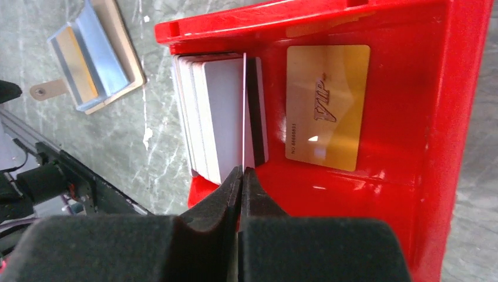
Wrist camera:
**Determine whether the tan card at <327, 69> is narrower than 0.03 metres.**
No.

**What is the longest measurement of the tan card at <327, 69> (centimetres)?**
8.3

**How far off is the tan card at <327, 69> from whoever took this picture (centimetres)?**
16.5

